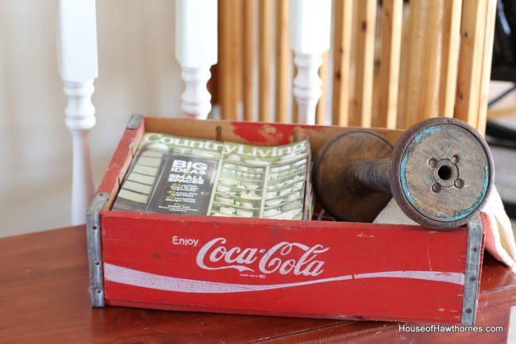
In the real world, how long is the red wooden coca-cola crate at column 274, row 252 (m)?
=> About 0.450 metres, I think.
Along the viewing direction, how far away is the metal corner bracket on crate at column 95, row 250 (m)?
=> Depth: 1.351 metres.
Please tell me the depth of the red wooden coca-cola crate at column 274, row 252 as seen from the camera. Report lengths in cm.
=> Somewhere near 133.5 centimetres.
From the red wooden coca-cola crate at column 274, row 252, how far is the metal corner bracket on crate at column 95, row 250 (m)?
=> ~0.205 metres
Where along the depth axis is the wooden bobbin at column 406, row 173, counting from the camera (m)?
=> Its depth is about 1.314 metres.
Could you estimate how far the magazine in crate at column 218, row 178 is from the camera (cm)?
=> Its depth is about 149.8 centimetres.
